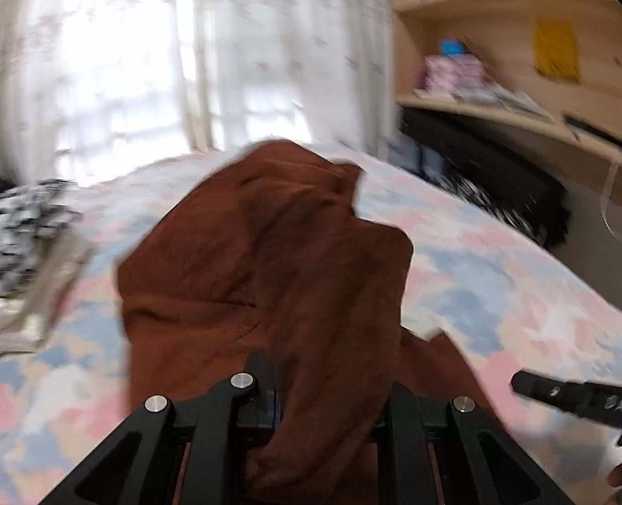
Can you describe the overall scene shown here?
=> A black gripper is holding up a bunched brown cloth above a bed with a pastel patterned cover. Bright windows with sheer pale curtains are in the background, and a wooden shelf with assorted items is on the right. Some folded fabrics sit on the left side of the bed.
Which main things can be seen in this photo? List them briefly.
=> Brown cloth, gripper jaws, bed, curtains, wooden shelf, folded fabrics
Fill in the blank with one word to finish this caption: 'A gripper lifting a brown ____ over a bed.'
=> cloth
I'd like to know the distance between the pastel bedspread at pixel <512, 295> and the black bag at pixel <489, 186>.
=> 25.2 inches.
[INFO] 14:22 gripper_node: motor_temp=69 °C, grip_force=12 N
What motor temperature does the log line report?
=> The log line reports a motor temperature of 69 °C.
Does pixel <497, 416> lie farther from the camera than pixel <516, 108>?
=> No.
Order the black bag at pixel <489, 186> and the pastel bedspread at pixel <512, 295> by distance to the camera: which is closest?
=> The pastel bedspread.
